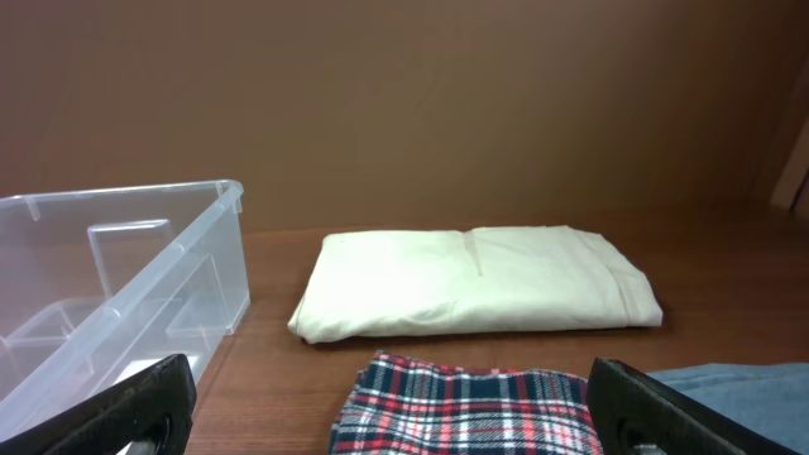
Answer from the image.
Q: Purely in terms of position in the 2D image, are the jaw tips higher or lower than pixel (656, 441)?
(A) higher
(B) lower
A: A
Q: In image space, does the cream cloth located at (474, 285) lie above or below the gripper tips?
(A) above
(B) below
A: A
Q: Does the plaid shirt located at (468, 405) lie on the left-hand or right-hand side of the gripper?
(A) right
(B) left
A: A
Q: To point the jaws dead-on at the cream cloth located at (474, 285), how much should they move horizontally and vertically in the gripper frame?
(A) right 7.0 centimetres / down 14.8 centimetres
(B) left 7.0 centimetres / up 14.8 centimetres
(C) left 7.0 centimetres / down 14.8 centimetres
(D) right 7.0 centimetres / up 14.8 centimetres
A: A
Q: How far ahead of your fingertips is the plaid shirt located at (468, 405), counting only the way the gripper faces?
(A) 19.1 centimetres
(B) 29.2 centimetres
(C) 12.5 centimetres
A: C
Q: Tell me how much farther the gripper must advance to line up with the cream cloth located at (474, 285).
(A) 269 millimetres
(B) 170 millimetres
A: A
